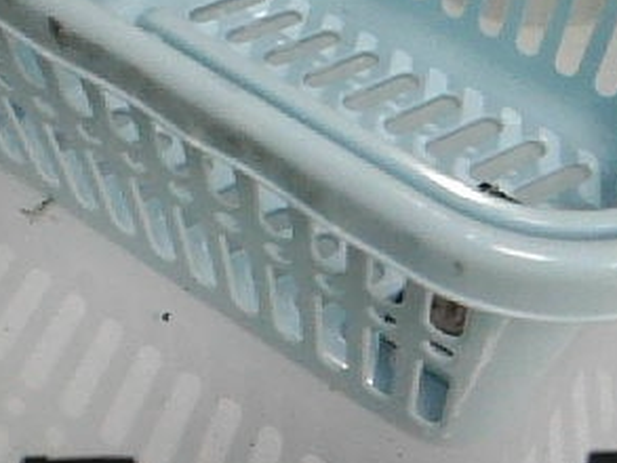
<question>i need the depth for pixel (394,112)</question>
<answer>45.6cm</answer>
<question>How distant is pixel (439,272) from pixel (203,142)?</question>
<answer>6.3cm</answer>
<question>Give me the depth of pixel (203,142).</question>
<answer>23.9cm</answer>
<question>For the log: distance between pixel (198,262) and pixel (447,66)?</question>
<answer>16.0cm</answer>
